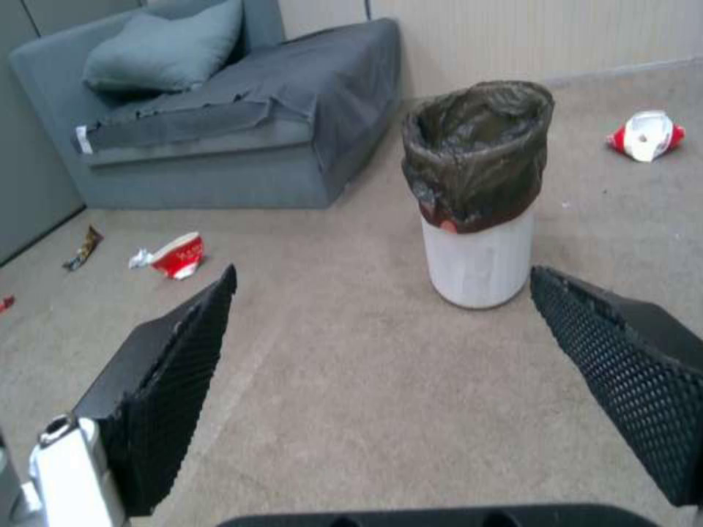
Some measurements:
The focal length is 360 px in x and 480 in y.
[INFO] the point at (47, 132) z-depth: 1.73 meters
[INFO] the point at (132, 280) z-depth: 1.19 meters
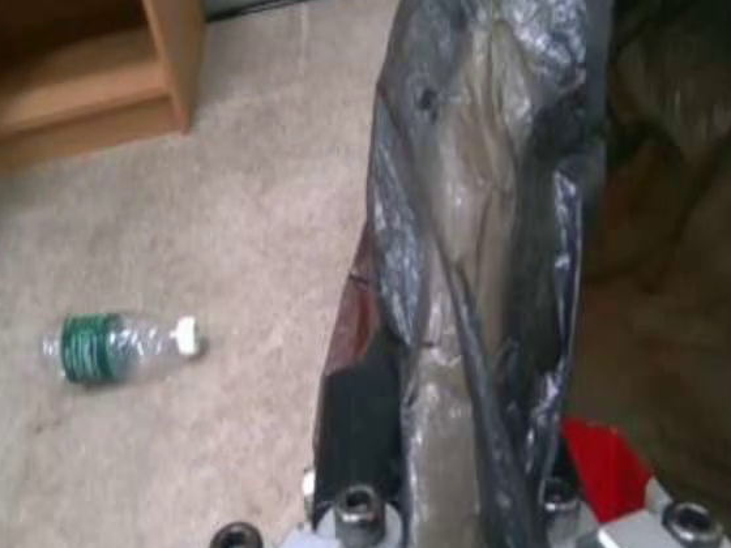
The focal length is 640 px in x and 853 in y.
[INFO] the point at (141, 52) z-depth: 1.10 meters
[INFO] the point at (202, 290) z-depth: 0.82 meters
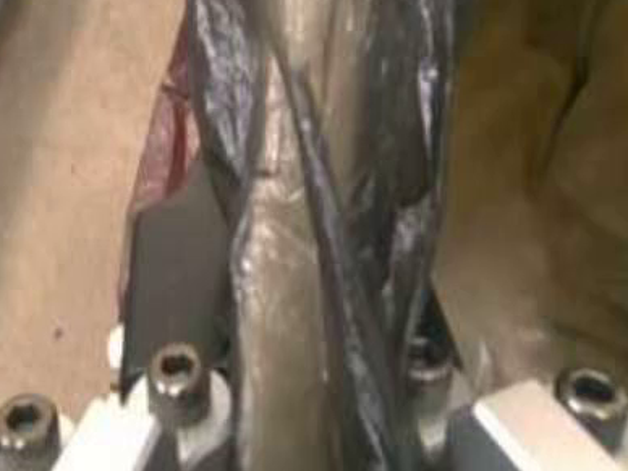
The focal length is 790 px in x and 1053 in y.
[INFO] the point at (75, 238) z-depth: 0.64 meters
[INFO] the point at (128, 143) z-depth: 0.69 meters
